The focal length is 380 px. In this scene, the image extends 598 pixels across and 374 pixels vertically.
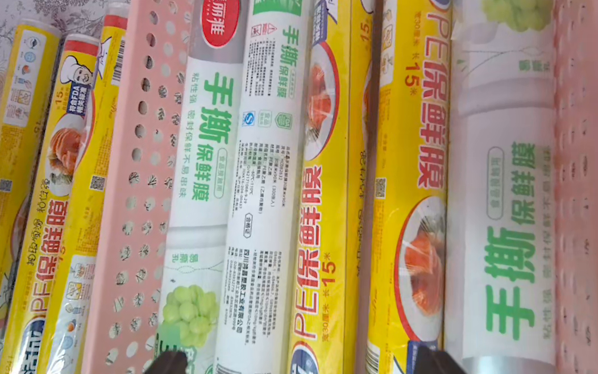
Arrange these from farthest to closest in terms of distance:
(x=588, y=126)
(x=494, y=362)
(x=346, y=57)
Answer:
1. (x=346, y=57)
2. (x=494, y=362)
3. (x=588, y=126)

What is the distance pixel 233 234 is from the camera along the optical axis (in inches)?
9.42

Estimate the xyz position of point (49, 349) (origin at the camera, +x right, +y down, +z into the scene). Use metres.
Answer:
(-0.200, 0.120, 0.314)

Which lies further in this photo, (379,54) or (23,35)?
(23,35)

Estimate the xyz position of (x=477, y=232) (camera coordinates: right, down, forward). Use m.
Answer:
(0.083, 0.019, 0.180)

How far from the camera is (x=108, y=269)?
0.24m

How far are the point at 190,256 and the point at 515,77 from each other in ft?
0.68

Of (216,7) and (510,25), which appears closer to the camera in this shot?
(510,25)

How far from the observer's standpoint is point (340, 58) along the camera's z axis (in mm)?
225

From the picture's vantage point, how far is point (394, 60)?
8.20 inches

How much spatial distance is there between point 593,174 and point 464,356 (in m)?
0.09

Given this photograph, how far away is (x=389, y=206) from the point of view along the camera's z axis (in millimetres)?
204

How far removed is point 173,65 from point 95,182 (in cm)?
12.1

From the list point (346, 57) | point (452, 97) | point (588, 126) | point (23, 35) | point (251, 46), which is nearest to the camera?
point (588, 126)

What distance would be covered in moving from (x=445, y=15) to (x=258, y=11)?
0.378 feet

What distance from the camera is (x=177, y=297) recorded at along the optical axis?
0.25m

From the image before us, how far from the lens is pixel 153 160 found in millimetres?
258

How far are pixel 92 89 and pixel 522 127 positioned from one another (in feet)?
1.06

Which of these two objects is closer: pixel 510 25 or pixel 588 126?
pixel 588 126

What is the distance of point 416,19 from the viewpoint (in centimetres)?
20.4

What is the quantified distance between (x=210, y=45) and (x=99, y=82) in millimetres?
125

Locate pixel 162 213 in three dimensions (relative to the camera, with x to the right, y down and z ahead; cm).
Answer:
(-9.5, 1.6, 26.7)

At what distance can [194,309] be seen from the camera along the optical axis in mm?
247
